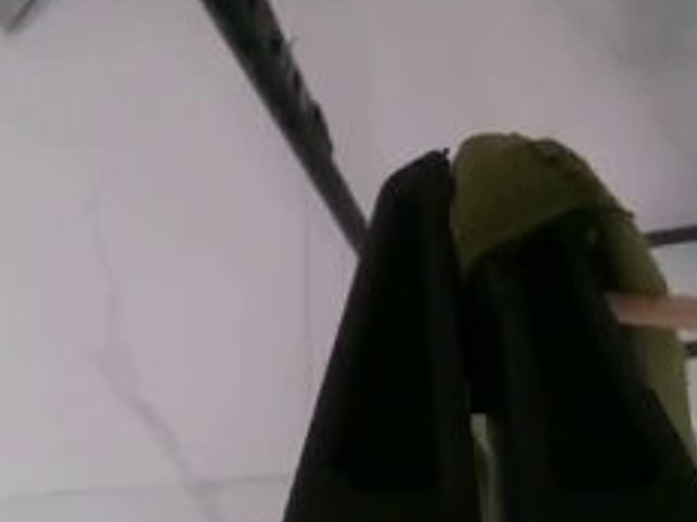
In three-dimensional space, how far apart are point <76, 360> and point <245, 466>? 0.3 m
How far off is point <76, 360> from whoever took this picture? 1.3 m
How far into the scene is point <245, 466>, counting from the camera? 1.2 m
How far is point <7, 372> from me, looking through this camera? 1.3 m
How far is point <31, 475> from where the picture was taken? 1.3 m
Kindly provide the distance between point <52, 517> and point <40, 264>. 0.4 m
